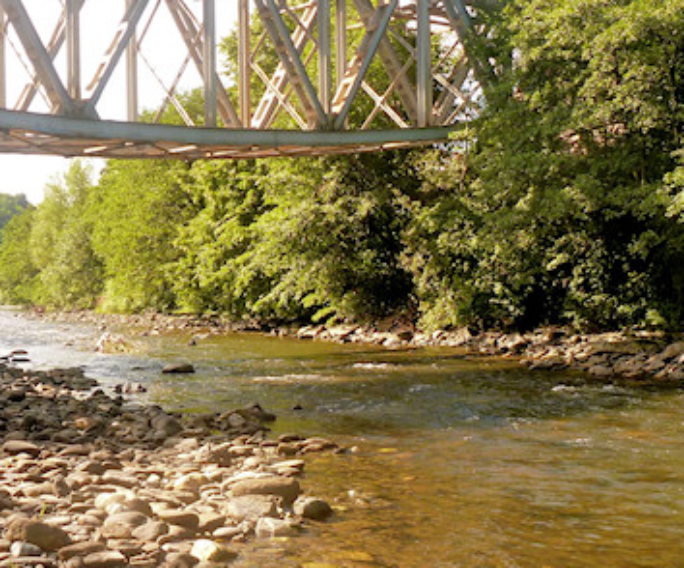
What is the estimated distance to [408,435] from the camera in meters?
13.2

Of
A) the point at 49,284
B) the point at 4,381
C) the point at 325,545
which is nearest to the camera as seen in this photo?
the point at 325,545

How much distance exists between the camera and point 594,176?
2398 centimetres

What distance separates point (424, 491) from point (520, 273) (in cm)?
1817

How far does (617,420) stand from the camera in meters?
14.8

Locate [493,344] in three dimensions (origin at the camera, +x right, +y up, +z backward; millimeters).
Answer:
(4762, -1959, -28022)

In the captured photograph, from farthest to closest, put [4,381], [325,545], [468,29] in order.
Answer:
[468,29]
[4,381]
[325,545]

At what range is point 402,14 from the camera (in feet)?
109

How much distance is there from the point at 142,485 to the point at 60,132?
10771 mm

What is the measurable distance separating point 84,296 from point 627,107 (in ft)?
181

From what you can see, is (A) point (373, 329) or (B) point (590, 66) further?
(A) point (373, 329)

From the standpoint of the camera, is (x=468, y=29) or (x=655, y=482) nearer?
(x=655, y=482)

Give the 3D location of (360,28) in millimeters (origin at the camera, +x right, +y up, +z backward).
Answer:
(615, 9444, -33097)

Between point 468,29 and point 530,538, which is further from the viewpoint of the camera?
point 468,29

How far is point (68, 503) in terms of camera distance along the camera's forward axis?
814cm

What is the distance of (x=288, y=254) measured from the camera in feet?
117

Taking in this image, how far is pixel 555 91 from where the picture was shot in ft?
84.4

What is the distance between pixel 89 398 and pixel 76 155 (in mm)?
6779

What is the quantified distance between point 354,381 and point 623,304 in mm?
9965

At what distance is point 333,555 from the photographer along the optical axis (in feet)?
23.8

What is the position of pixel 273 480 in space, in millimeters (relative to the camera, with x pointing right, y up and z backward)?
(-725, -2079, -9047)

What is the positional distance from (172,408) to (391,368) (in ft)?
28.2

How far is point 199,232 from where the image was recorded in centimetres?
4552
